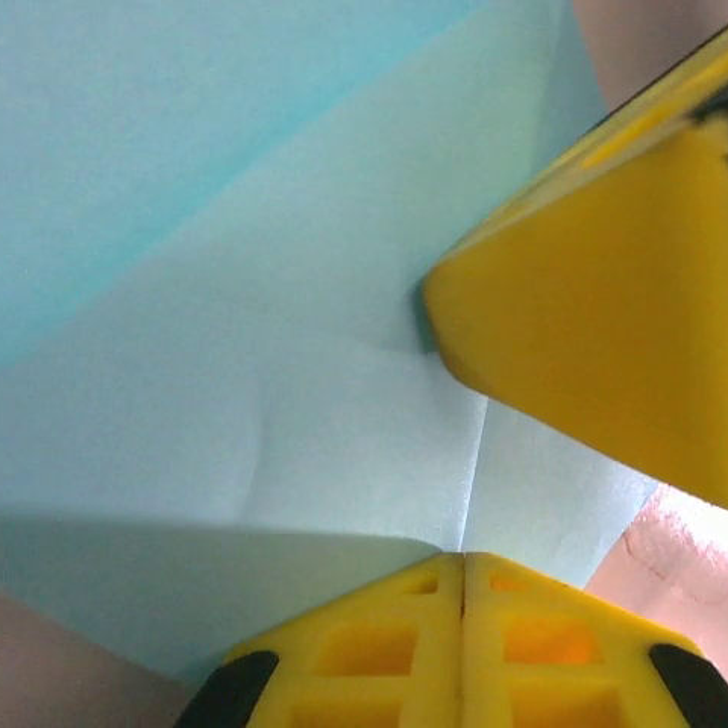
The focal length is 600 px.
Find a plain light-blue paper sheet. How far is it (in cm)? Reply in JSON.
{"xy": [225, 433], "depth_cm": 6.5}
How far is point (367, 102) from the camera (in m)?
0.072
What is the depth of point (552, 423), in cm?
6.3
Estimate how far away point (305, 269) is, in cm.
6.8
